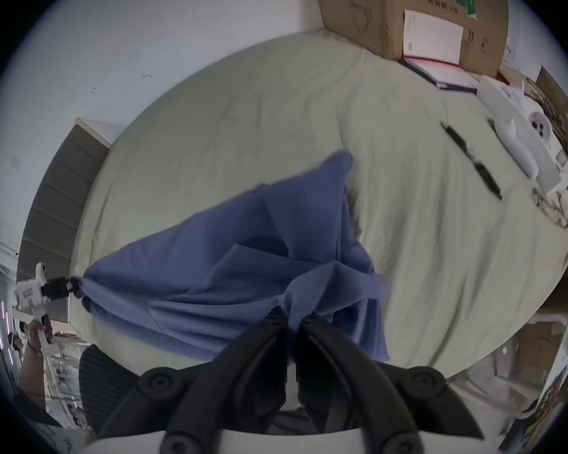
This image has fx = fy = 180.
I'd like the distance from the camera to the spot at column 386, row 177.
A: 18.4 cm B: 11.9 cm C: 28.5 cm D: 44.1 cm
A
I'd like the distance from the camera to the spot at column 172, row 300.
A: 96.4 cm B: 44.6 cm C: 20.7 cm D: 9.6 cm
C
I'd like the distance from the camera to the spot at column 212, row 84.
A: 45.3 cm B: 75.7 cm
A
